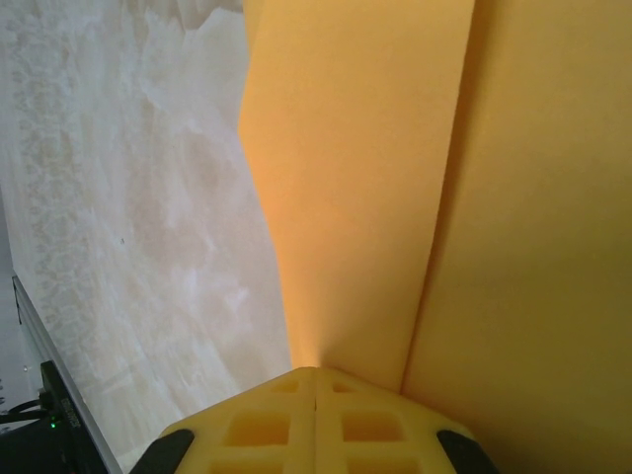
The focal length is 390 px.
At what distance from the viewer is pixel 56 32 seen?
0.675 feet

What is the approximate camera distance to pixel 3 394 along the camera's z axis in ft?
1.861

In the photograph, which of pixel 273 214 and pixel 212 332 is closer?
pixel 273 214

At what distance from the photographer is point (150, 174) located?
0.148 m

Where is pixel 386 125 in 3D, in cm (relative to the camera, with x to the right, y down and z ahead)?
(1.3, -2.1, 7.1)

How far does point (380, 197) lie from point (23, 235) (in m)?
0.465

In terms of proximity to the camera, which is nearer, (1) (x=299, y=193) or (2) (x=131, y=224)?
(1) (x=299, y=193)

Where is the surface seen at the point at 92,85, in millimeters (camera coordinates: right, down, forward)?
(-104, -73, 179)

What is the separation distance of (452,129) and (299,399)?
5.5cm

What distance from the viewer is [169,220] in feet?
0.468

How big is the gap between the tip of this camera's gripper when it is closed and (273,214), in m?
0.043

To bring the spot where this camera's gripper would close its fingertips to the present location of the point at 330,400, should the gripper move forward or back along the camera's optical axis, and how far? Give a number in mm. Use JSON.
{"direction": "back", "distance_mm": 20}

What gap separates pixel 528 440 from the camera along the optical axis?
0.203 feet

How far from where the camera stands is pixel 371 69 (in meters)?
0.071

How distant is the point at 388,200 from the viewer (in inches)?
2.89

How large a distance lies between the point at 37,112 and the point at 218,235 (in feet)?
0.784

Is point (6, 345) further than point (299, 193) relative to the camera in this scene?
Yes

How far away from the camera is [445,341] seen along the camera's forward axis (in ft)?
0.228

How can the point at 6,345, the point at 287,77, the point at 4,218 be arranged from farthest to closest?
the point at 6,345 → the point at 4,218 → the point at 287,77

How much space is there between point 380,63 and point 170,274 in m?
0.114

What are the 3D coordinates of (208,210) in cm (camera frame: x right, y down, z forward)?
(-3.3, -0.9, 12.1)

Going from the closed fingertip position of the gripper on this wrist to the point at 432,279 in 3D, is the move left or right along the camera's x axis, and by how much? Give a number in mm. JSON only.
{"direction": "right", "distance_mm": 20}

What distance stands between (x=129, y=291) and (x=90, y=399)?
0.169 meters

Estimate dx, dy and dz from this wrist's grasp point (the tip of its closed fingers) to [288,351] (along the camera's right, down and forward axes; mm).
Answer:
(-8, -6, 10)

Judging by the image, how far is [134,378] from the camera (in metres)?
0.206

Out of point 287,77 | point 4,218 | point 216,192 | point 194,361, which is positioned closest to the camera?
point 287,77
